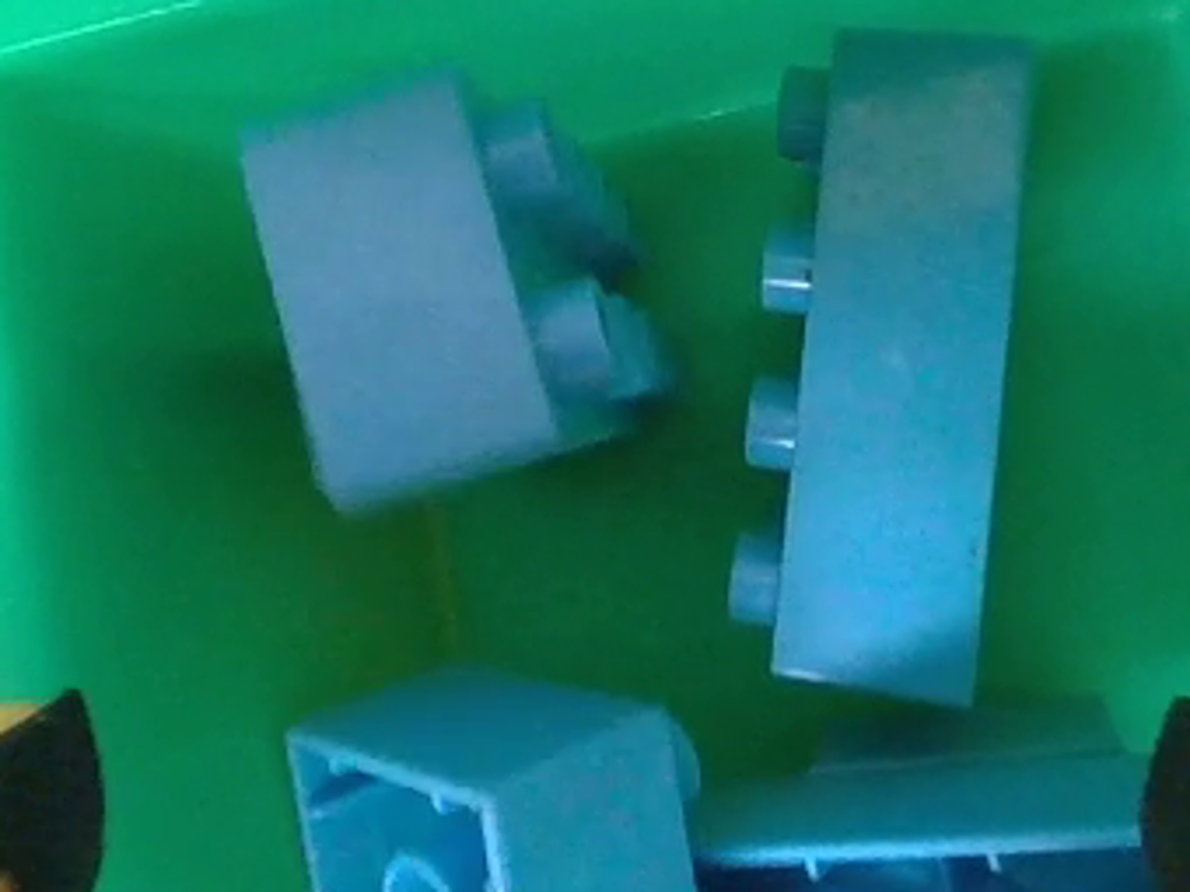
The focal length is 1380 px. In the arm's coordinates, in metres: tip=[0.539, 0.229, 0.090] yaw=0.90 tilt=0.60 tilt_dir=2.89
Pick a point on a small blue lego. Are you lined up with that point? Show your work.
Small blue lego: at (862, 589)
Going straight down, the gripper lands at: (784, 606)
Gap right in the image ≈ 0.012 m
Gap up in the image ≈ 0.007 m
Image right, in the arm's axes = (cos(yaw), sin(yaw)) = (cos(0.90), sin(0.90)) = (0.622, 0.783)
Image up, in the arm's axes = (-sin(yaw), cos(yaw)) = (-0.783, 0.622)
Move = gap right × image right + gap up × image up = 0.012 × (0.622, 0.783) + 0.007 × (-0.783, 0.622) = (0.002, 0.014) m
Target = tip + move = (0.539, 0.229) + (0.002, 0.014) = (0.541, 0.243) m
Length of the move = √(0.002² + 0.014²) = 0.014 m
Lined up (within 0.02 m)? 0.014 < 0.02, so yes
